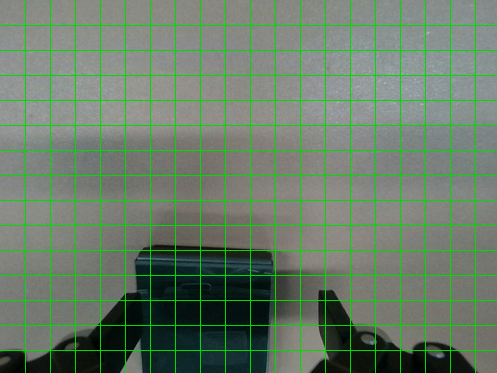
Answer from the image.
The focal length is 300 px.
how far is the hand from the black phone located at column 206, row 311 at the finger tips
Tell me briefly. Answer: About 22 millimetres straight-line.
